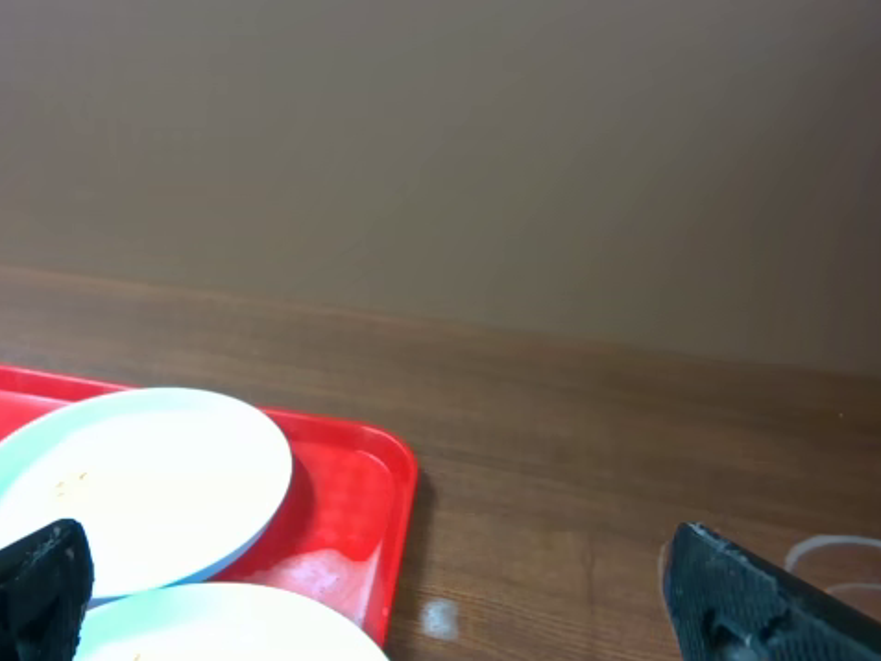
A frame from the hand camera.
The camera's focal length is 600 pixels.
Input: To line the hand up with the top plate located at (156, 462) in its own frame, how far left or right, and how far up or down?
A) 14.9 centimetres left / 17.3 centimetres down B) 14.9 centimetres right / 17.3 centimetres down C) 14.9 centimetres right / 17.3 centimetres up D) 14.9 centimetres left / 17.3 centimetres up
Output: A) 14.9 centimetres left / 17.3 centimetres down
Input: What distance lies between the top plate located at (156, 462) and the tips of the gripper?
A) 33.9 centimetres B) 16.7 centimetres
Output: A) 33.9 centimetres
